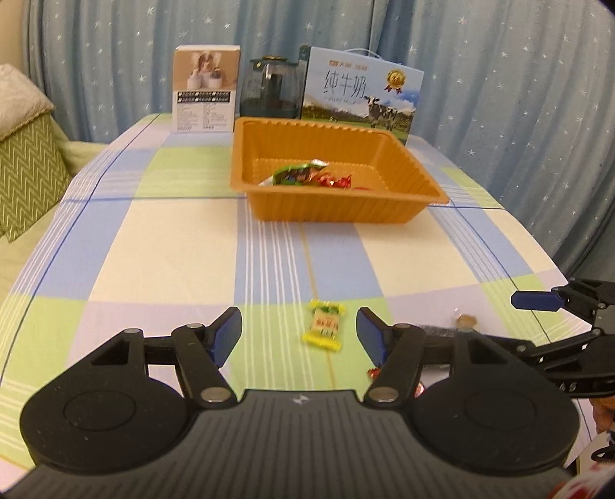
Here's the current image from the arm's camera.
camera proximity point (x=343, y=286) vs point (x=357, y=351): point (x=357, y=351)
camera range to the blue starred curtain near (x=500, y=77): 0.629 metres
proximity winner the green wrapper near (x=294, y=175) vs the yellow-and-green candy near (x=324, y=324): the yellow-and-green candy
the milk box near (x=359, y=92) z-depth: 0.558 metres
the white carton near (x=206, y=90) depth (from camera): 0.500 metres
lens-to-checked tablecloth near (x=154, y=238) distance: 0.295 metres
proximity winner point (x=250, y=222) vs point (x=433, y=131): point (x=250, y=222)
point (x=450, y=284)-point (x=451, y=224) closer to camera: point (x=450, y=284)
